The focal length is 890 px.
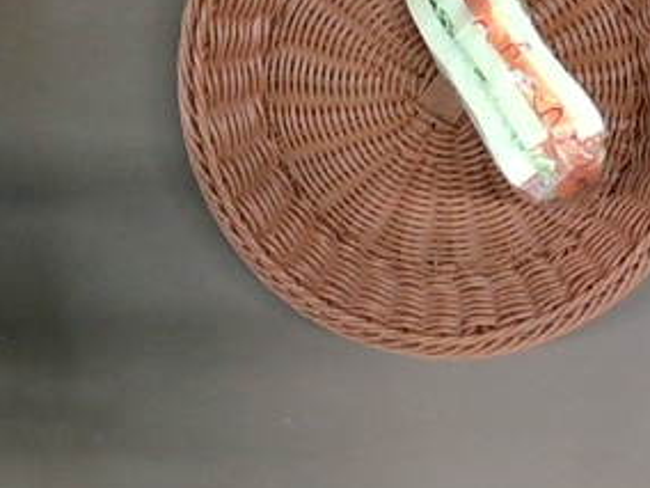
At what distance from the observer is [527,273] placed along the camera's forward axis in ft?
1.733

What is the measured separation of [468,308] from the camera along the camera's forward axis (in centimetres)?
53.0

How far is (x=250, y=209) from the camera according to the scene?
533mm

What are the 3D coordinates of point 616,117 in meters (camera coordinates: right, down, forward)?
(0.170, -0.073, 0.507)

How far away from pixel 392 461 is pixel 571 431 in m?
0.124

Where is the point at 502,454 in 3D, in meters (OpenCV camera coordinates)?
(0.120, 0.143, 0.585)

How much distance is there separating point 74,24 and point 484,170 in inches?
10.14

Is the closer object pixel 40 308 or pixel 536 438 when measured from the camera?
pixel 536 438

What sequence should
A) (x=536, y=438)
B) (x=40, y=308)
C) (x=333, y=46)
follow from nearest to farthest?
1. (x=333, y=46)
2. (x=536, y=438)
3. (x=40, y=308)

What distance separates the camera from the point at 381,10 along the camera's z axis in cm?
51.7

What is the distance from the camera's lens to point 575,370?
1.841 ft

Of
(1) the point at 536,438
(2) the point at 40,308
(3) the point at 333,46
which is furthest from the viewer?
(2) the point at 40,308

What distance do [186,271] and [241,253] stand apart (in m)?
0.077

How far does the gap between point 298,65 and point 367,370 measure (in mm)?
198

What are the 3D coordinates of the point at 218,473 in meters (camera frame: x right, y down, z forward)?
(-0.074, 0.161, 0.626)

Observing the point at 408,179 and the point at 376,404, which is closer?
the point at 408,179

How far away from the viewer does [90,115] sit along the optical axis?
1.887 feet

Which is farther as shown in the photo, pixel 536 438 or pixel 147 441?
pixel 147 441

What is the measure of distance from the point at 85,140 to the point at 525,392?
321 mm

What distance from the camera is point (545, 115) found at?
0.412 m

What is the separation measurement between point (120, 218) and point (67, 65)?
3.78 inches

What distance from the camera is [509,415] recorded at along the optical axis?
0.578m

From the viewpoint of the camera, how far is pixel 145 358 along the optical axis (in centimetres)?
61.2
